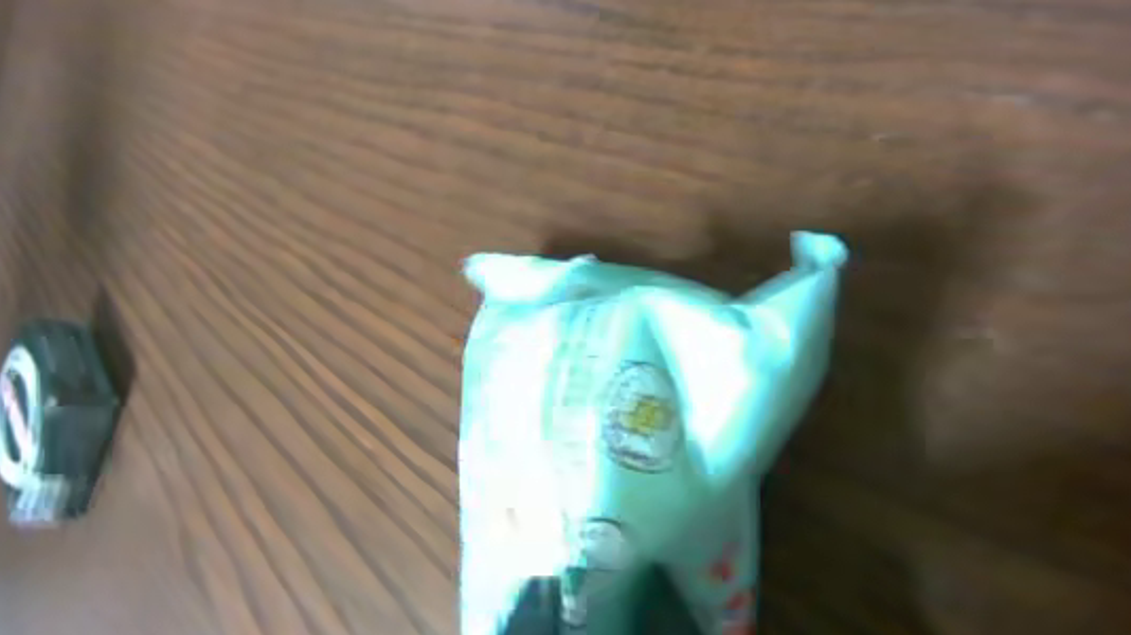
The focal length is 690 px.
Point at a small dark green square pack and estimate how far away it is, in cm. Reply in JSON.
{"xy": [47, 413], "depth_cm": 25.8}
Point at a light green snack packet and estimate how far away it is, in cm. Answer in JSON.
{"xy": [630, 432], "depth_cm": 8.7}
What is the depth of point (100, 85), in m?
0.332
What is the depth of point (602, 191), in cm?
13.6
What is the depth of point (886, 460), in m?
0.099
